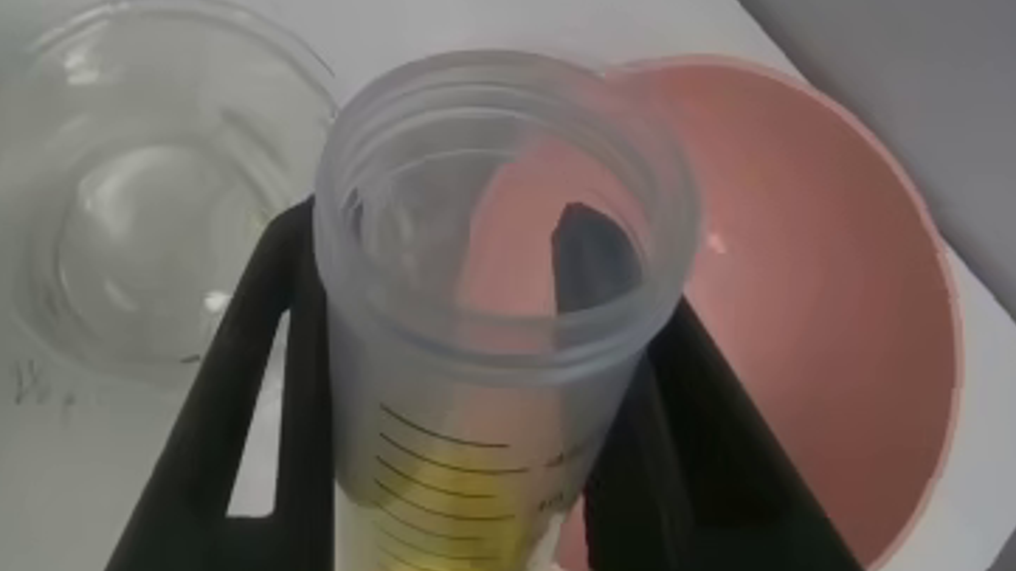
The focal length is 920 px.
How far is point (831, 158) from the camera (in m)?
0.261
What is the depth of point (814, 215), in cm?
27.4
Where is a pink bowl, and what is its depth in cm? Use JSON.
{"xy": [820, 293], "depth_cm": 28.0}
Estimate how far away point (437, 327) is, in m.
0.087
